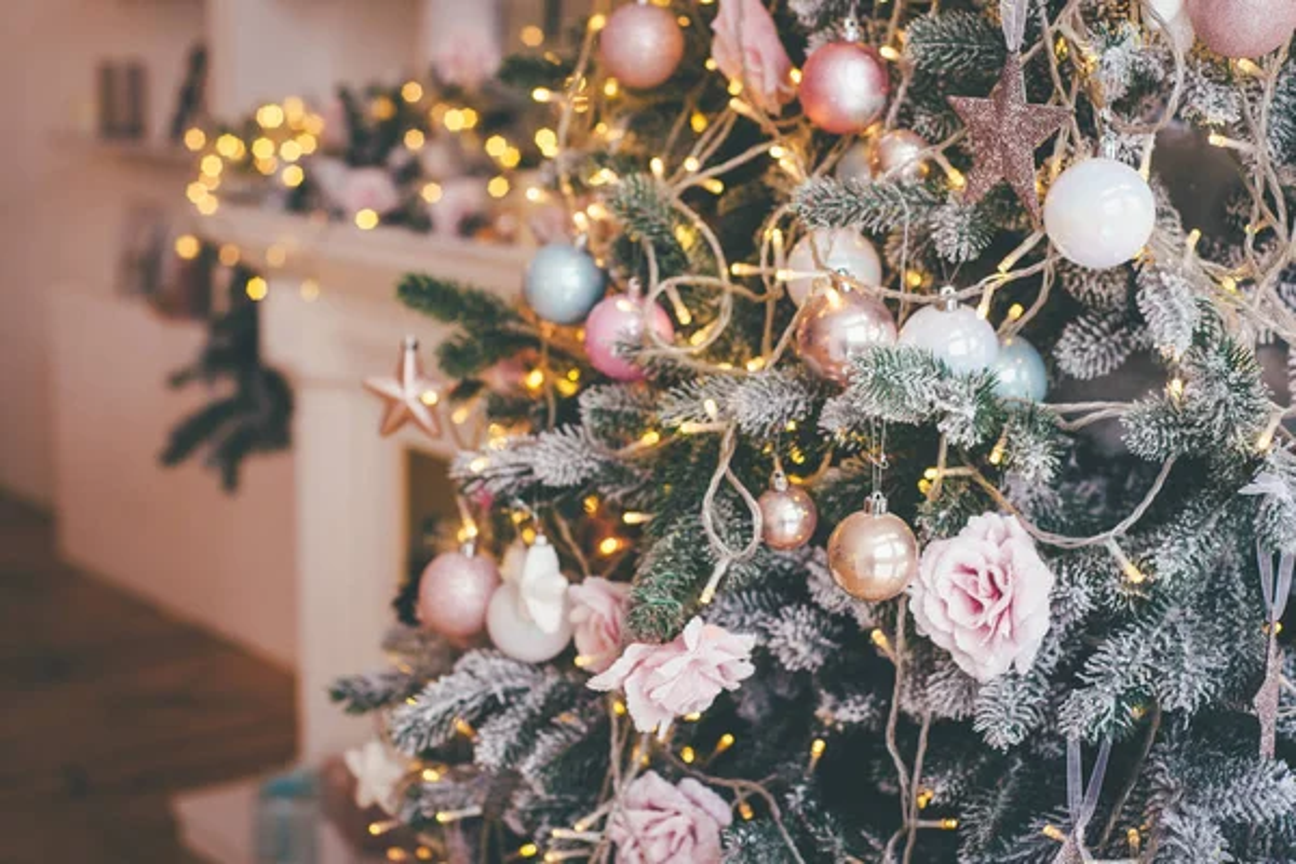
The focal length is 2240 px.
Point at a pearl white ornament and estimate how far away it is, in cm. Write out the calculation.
Pixel: (1100, 212)
Edge pixels: (1048, 232), (1150, 195)
Size in pixels = sqrt((1150 - 1048)**2 + (232 - 195)**2) = 109 px
Actual size ~ 7.0 cm
Distance = focal length * actual size / size in pixels = 2240 * 7.0 / 109 = 143.9 cm
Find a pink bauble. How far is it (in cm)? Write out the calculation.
Pixel: (843, 87)
Edge pixels: (834, 132), (852, 42)
Size in pixels = sqrt((852 - 834)**2 + (132 - 42)**2) = 92 px
Actual size ~ 6.7 cm
Distance = focal length * actual size / size in pixels = 2240 * 6.7 / 92 = 163.1 cm
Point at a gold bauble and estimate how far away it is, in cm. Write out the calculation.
Pixel: (873, 556)
Edge pixels: (828, 541), (916, 573)
Size in pixels = sqrt((916 - 828)**2 + (573 - 541)**2) = 94 px
Actual size ~ 6.4 cm
Distance = focal length * actual size / size in pixels = 2240 * 6.4 / 94 = 152.5 cm
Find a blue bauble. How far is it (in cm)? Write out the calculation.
Pixel: (562, 284)
Edge pixels: (549, 245), (577, 322)
Size in pixels = sqrt((577 - 549)**2 + (322 - 245)**2) = 82 px
Actual size ~ 6.7 cm
Distance = focal length * actual size / size in pixels = 2240 * 6.7 / 82 = 183.0 cm
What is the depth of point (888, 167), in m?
1.606
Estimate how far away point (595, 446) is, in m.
1.757
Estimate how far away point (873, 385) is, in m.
1.466
